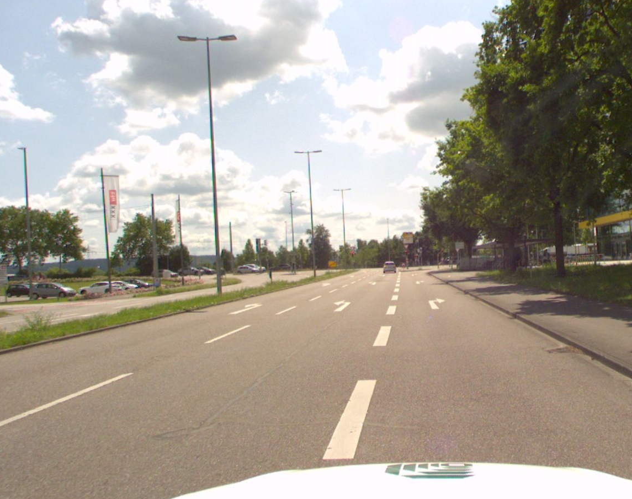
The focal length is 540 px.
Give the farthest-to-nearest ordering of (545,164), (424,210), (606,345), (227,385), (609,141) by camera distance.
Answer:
(424,210)
(545,164)
(609,141)
(606,345)
(227,385)

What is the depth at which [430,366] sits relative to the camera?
7718 mm

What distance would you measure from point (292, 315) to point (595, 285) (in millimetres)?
11531

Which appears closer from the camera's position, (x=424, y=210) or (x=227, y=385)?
(x=227, y=385)

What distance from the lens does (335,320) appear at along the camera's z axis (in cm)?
1500

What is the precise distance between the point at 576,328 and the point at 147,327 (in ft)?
36.4

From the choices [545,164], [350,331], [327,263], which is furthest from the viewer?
[327,263]

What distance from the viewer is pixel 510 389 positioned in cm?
603

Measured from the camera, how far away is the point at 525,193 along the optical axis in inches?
1018

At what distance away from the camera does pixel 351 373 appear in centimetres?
756

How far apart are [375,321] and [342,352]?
5.06 m

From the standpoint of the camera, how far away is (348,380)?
7.13 m

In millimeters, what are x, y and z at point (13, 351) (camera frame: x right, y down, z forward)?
(-5712, 1987, 11812)

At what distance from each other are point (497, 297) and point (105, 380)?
580 inches

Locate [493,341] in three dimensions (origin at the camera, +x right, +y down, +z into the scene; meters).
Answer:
(3.41, 1.73, 9.75)

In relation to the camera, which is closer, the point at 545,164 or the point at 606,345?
the point at 606,345

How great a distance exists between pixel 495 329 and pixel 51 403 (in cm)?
832

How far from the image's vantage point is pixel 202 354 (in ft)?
33.5

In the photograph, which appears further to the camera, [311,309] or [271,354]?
[311,309]

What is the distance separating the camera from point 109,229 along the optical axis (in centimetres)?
5262

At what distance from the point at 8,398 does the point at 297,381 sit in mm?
3476

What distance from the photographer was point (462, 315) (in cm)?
1473

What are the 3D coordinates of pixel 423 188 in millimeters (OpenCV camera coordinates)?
(8302, -4600, 39824)
